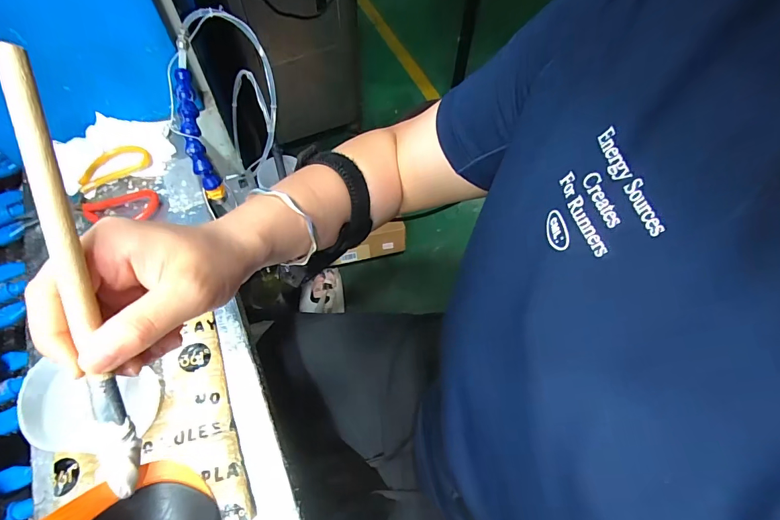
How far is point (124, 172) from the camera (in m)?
0.534
